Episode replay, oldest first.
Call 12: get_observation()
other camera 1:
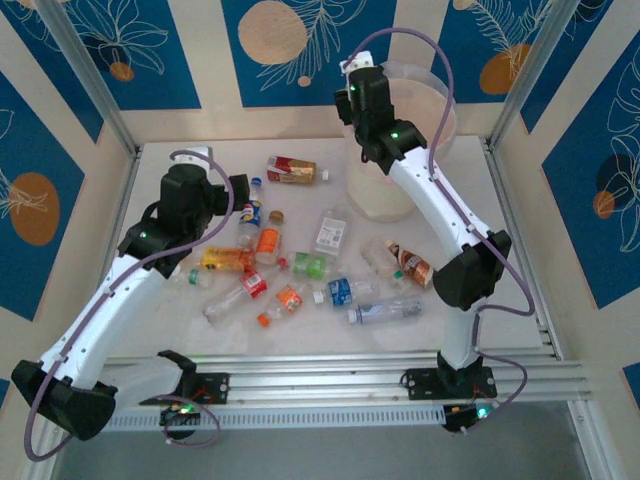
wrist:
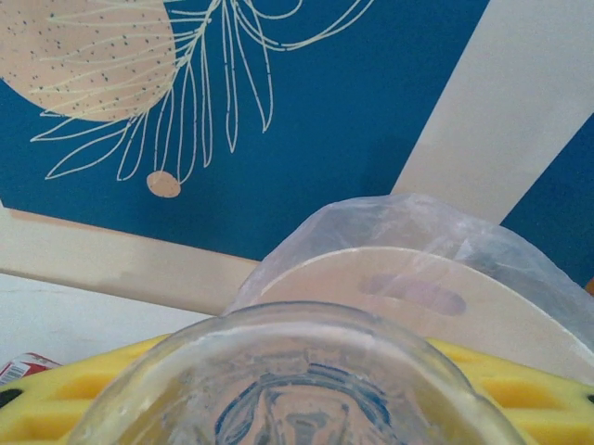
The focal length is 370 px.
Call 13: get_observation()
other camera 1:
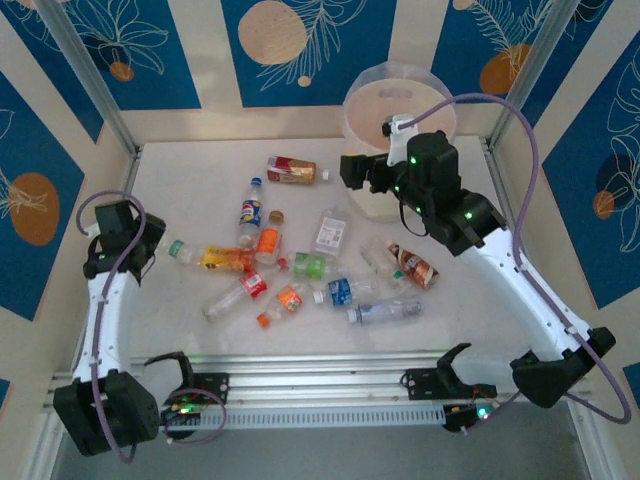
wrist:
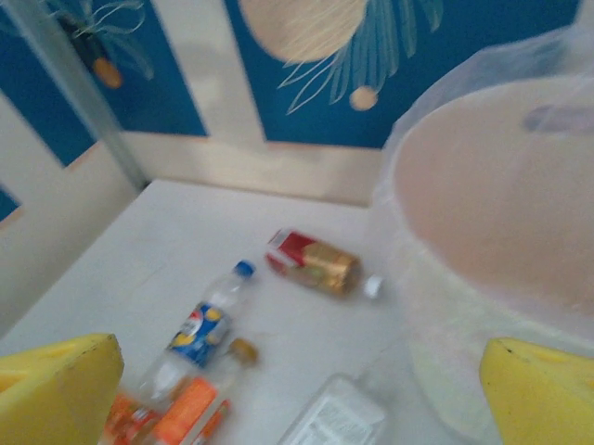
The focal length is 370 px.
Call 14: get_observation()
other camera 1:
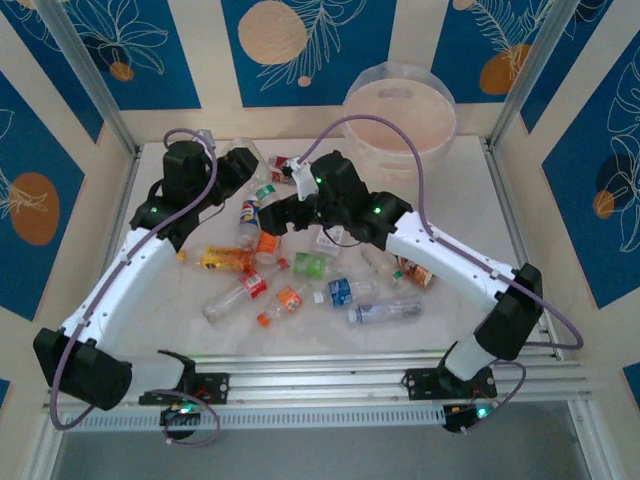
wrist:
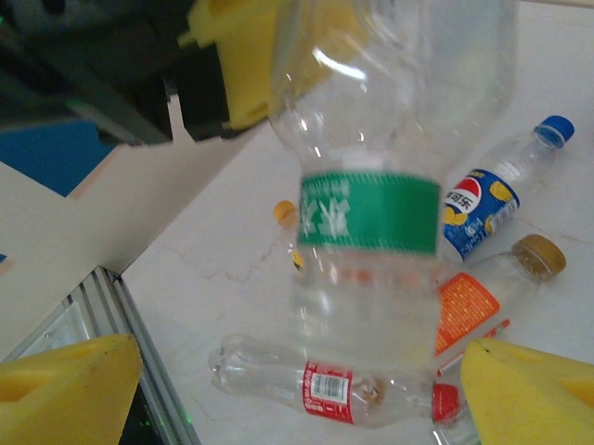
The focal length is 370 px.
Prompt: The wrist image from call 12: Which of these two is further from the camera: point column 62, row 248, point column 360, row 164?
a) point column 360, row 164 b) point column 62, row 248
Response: b) point column 62, row 248

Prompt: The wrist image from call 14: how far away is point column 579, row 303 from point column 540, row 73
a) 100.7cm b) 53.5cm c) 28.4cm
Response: c) 28.4cm

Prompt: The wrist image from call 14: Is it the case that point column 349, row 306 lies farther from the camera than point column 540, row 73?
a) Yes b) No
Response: b) No

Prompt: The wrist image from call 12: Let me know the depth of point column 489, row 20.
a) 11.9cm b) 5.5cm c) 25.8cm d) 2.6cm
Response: c) 25.8cm

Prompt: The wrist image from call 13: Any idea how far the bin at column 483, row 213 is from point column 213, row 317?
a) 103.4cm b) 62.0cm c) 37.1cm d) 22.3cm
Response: c) 37.1cm

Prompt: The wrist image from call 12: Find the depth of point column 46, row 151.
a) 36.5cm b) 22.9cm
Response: a) 36.5cm

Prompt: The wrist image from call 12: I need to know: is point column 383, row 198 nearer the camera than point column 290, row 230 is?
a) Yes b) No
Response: a) Yes

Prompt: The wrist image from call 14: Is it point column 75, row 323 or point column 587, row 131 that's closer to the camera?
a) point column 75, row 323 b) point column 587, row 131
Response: b) point column 587, row 131

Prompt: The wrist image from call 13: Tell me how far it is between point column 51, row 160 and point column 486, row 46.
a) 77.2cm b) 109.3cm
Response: a) 77.2cm

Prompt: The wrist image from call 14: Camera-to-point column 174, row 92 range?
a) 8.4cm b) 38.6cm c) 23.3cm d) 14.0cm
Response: d) 14.0cm

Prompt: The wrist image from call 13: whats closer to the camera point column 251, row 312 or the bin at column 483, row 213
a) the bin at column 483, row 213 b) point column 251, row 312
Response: a) the bin at column 483, row 213

